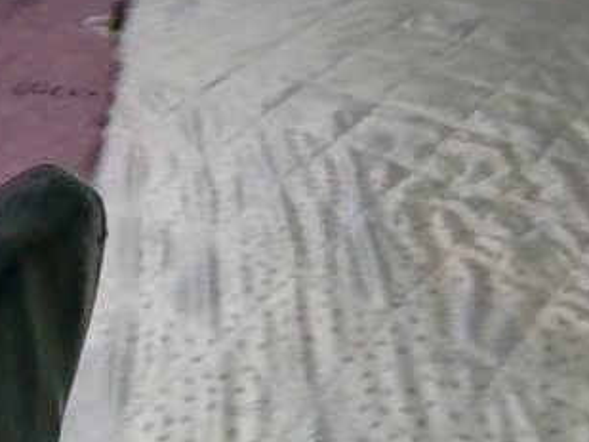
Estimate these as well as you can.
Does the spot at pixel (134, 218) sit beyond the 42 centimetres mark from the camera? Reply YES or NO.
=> YES.
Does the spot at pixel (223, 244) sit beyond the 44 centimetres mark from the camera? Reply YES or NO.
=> YES.
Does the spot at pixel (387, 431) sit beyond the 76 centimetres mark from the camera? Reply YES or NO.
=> NO.
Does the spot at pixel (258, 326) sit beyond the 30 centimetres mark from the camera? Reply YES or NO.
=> YES.
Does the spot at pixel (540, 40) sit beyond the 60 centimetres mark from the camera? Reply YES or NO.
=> YES.
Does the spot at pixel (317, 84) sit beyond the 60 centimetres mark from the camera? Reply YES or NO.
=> YES.
